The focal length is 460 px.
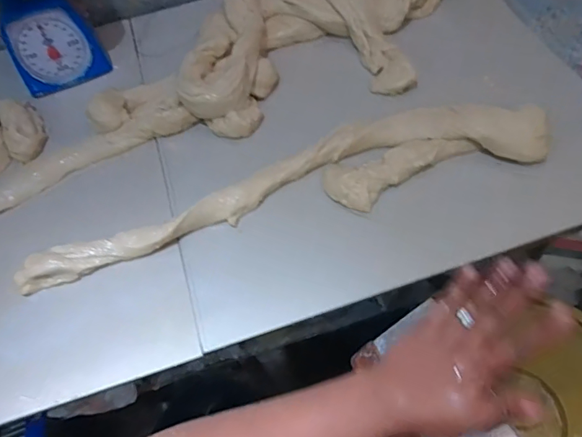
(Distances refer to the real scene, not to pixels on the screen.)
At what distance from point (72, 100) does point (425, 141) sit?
52.0 cm

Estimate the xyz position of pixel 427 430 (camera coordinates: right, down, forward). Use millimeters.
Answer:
(104, 161, 352)

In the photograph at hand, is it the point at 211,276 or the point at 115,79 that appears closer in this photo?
the point at 211,276

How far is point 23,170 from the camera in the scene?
0.627 metres

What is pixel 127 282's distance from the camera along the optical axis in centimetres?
53.3

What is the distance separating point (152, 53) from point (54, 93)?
0.521ft

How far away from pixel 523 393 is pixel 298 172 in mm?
570

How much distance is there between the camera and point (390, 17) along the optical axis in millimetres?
681

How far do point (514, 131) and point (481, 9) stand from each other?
0.289m

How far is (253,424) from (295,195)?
28.4 cm

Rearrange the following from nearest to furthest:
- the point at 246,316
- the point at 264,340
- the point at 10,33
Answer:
1. the point at 246,316
2. the point at 10,33
3. the point at 264,340

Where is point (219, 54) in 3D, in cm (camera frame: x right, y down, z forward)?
(-9.8, -22.5, 63.7)

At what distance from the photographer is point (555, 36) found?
0.682m

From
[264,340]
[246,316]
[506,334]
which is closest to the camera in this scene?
[506,334]

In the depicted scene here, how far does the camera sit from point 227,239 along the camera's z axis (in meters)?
0.547

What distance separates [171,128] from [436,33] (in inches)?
16.33

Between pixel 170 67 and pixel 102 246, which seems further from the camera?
pixel 170 67

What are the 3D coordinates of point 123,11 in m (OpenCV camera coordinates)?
(-0.288, -0.355, 0.797)

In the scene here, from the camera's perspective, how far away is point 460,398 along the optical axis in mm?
355

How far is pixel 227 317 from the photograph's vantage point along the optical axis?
0.499 metres

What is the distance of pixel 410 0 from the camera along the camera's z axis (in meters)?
0.674

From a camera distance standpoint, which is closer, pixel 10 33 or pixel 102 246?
pixel 102 246

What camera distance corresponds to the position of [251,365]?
1355 millimetres
